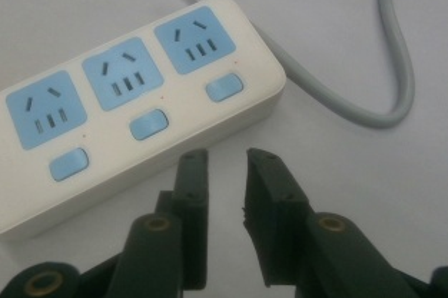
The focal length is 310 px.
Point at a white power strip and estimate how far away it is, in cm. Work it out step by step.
Location: (75, 133)
Endpoints: (82, 54), (142, 178)
Span in the image = √((142 - 82)² + (178 - 54)²) = 138 px
True span ≈ 7.3 cm
Distance = focal length · true span / span in the image = 310 · 7.3 / 138 = 16.4 cm
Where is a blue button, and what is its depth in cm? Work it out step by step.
Location: (70, 164)
Endpoints: (52, 172), (87, 155)
Span in the image = √((87 - 52)² + (172 - 155)²) = 39 px
True span ≈ 1.8 cm
Distance = focal length · true span / span in the image = 310 · 1.8 / 39 = 14.3 cm
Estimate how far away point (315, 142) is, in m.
0.177
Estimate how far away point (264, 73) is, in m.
0.159
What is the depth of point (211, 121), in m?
0.152
